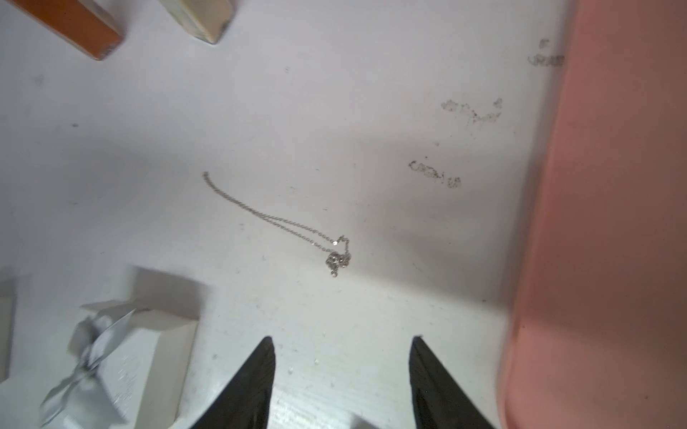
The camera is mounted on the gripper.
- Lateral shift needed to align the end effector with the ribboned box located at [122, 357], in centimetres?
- Left: 14.8 centimetres.
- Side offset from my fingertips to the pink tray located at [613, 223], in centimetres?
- Right: 16.8 centimetres.
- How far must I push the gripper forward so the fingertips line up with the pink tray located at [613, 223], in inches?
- About 2.7 inches.
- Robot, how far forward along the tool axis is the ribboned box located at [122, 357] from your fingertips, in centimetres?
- About 4.0 centimetres.
